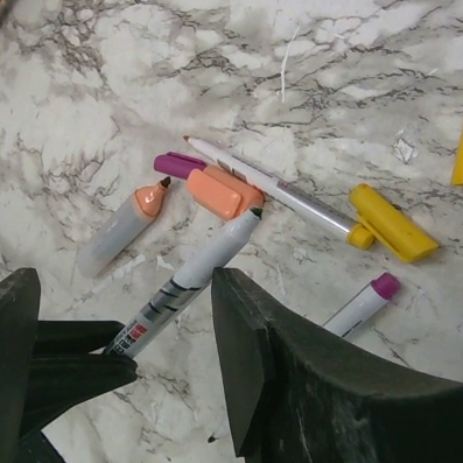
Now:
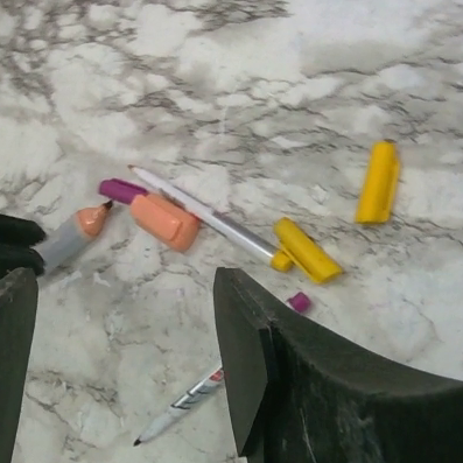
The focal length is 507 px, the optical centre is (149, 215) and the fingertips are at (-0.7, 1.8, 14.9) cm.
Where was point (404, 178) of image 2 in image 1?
out of view
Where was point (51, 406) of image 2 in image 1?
[125, 396]
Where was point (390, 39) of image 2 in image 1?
out of view
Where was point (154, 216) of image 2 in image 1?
[212, 191]
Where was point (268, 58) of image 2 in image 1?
out of view
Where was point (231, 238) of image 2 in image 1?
[300, 212]
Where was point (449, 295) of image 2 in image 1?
out of view
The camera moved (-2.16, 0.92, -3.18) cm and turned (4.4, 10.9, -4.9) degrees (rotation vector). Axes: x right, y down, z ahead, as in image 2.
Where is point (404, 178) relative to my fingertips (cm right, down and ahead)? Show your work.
Match in image 1: out of view, so can't triangulate
Depth ~ 24.7 cm
Right of the camera = (x - centre x) * depth / focal length = (404 - 149) * 24.7 / 507 = 12.4 cm
Down from the camera = (y - centre y) * depth / focal length = (178 - 215) * 24.7 / 507 = -1.8 cm
From the fingertips = (right, down, depth) - fingertips = (12.4, -1.8, 24.7) - (-0.7, 1.8, 14.9) = (13.1, -3.6, 9.8) cm
Is that point where the fingertips would close? no
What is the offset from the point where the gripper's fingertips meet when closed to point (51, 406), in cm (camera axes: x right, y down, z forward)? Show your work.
Match in image 1: (125, 396)
Lens distortion: small
Corrected for the turn = (125, 396) rotated by (-4.4, -10.9, 4.9) degrees = (6, 441)
Parallax in x = 6 - 51 = -45 px
Pixels from centre = 6 - 149 = -143 px
Depth = (focal length * move right - pixels from centre * move ahead) / parallax = (507 * (-2.16) - (-143) * (-3.18)) / (-45) = (-1095.12 - 454.74) / (-45) = -1549.86 / (-45) = 34.4 cm
Right of the camera = (x - centre x) * depth / focal length = (51 - 149) * 34.4 / 507 = -6.6 cm
Down from the camera = (y - centre y) * depth / focal length = (406 - 215) * 34.4 / 507 = 13.0 cm
From the fingertips = (right, down, depth) - fingertips = (-6.6, 13.0, 34.4) - (-0.7, 1.8, 14.9) = (-5.9, 11.2, 19.5) cm
Is that point where the fingertips would close? no
